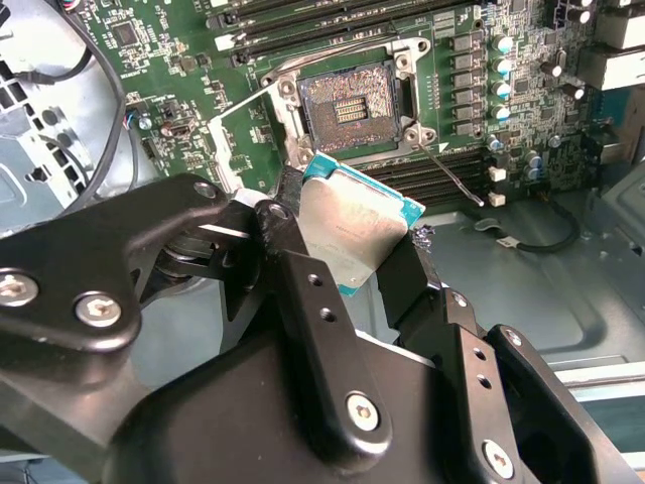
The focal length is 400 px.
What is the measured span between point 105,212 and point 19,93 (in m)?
0.239

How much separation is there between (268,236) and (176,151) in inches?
7.92

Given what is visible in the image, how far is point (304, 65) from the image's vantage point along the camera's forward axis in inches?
9.29

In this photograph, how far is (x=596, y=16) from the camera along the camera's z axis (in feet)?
0.718

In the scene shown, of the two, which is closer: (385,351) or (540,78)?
(385,351)

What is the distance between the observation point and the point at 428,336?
0.108m

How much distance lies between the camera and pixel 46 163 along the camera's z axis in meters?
0.198

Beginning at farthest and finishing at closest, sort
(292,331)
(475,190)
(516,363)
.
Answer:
(475,190) → (516,363) → (292,331)

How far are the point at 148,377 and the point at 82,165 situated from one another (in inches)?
5.85

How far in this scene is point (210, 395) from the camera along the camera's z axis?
6.0 cm

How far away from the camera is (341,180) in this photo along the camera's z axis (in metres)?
0.135

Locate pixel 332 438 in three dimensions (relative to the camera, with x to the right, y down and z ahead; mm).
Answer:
(2, 29, 59)

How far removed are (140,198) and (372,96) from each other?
0.190 metres

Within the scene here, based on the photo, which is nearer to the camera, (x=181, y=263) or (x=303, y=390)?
(x=303, y=390)

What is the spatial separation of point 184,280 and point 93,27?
0.672 ft

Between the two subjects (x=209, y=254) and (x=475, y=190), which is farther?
(x=475, y=190)

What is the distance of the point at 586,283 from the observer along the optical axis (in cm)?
22.0

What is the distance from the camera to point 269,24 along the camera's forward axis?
0.733 ft

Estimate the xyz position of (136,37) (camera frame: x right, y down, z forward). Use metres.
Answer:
(-0.109, -0.119, 0.233)

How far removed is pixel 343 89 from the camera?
244 millimetres

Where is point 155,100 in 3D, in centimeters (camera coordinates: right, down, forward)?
(-10.6, -8.9, 25.4)

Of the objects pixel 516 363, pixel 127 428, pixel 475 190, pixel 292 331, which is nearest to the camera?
pixel 127 428

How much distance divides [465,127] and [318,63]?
101mm
